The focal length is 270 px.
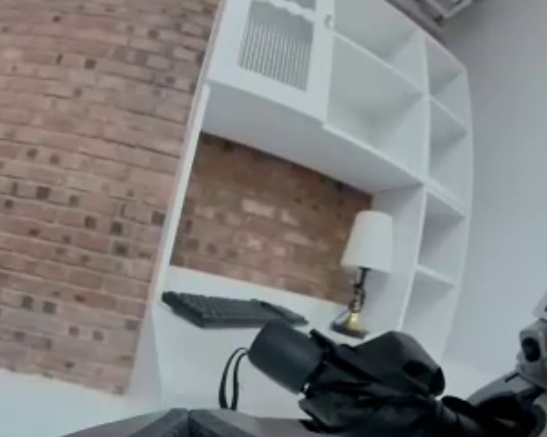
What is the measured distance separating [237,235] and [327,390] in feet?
2.565

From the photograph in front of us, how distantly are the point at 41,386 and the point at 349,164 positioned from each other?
4.039ft

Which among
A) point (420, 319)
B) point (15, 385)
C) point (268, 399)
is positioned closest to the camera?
point (268, 399)

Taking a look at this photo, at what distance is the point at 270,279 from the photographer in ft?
3.131

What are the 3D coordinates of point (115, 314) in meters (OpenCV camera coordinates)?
(-0.475, 0.290, 0.715)

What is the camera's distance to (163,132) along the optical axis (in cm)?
84.2

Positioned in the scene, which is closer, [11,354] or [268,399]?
[268,399]

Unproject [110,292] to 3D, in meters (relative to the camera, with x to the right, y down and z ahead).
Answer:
(-0.489, 0.217, 0.716)

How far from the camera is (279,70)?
0.673 metres

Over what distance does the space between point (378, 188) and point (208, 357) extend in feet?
2.954

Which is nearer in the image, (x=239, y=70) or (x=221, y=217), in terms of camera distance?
(x=239, y=70)

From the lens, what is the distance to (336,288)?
3.526 feet

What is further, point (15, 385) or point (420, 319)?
point (420, 319)

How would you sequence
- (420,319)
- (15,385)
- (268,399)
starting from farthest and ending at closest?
(420,319), (15,385), (268,399)

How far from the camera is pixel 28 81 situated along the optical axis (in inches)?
25.82

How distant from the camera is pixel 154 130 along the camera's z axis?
2.721 feet

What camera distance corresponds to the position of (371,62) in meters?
0.869

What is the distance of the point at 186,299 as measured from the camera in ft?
1.609

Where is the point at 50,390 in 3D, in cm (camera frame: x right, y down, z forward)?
(-69.0, 54.8, 57.3)

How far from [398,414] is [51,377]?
0.972m

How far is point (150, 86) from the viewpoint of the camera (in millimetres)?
838

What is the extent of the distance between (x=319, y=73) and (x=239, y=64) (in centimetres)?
21.5

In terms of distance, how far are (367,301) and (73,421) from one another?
3.575ft
